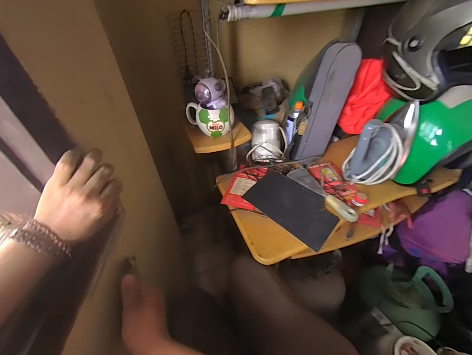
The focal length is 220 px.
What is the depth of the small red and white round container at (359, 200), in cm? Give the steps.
Edge pixels: (351, 200), (368, 200)
Physical size: about 4.4 cm
Size in pixels = 368 - 351 = 17 px
Distance from the camera = focal length * physical size / size in pixels = 220 * 4.4 / 17 = 56.9 cm
